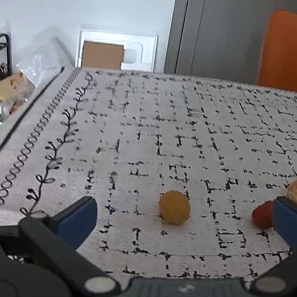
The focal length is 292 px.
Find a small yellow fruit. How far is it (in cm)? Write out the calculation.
Location: (173, 206)
Opposite edges: (174, 190), (174, 225)
Size in the image = 225 - 190 = 35 px
Real size ≈ 2.9 cm
Depth = focal length · real size / size in the image = 292 · 2.9 / 35 = 24.2 cm
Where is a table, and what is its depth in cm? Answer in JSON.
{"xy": [228, 120], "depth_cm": 40.7}
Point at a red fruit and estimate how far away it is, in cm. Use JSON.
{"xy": [263, 214], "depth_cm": 23.7}
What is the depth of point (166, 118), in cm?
38.3
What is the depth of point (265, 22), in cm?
168.1
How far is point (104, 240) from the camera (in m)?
0.20
